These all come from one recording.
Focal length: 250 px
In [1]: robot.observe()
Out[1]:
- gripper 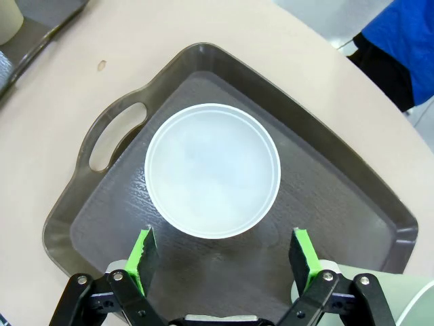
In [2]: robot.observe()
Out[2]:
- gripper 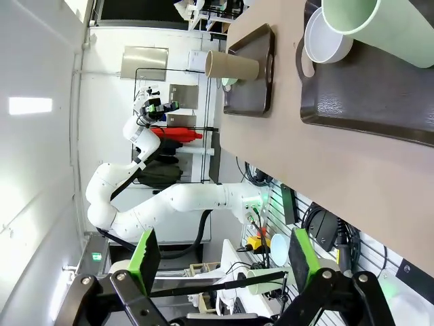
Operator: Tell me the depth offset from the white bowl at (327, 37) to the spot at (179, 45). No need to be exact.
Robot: 3.52 m
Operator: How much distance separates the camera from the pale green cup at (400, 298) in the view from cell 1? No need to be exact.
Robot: 0.10 m
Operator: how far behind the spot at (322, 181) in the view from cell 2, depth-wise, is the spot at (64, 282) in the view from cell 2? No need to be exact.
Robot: 2.62 m
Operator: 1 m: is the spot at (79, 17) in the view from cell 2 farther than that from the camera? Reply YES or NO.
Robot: YES
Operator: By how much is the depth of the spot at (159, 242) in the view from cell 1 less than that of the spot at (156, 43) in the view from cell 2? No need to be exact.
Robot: 3.55 m
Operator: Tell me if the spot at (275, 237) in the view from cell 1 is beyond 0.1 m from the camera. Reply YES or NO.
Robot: YES
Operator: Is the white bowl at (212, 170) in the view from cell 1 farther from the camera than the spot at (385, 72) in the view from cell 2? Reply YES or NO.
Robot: NO
